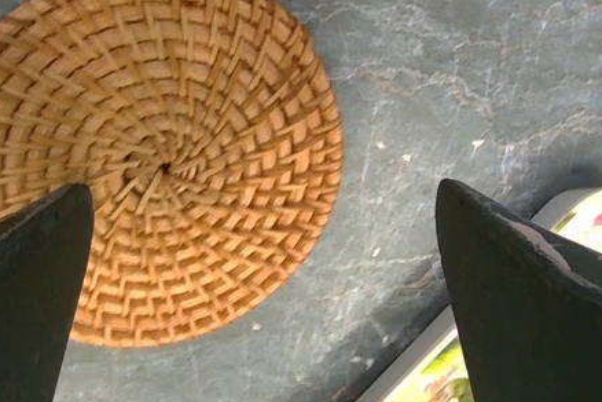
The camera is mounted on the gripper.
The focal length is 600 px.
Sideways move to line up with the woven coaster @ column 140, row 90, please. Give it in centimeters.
3.1 cm to the left
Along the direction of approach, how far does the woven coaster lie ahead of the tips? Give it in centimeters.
About 2.3 cm
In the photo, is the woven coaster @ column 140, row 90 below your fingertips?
No
